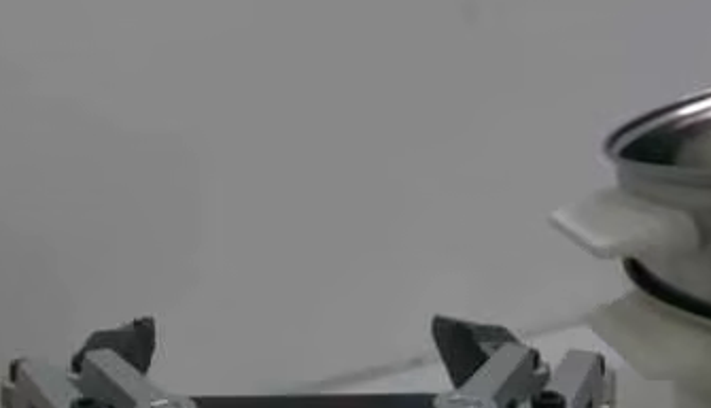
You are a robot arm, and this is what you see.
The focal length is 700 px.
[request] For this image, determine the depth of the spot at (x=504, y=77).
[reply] The camera is separated from the spot at (x=504, y=77) by 690 millimeters.
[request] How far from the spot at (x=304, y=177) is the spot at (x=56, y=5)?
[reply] The vector from the spot at (x=56, y=5) to the spot at (x=304, y=177) has a length of 293 millimeters.
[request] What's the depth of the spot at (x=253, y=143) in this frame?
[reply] The spot at (x=253, y=143) lies at roughly 677 millimeters from the camera.
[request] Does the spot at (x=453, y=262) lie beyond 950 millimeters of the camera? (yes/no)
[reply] no
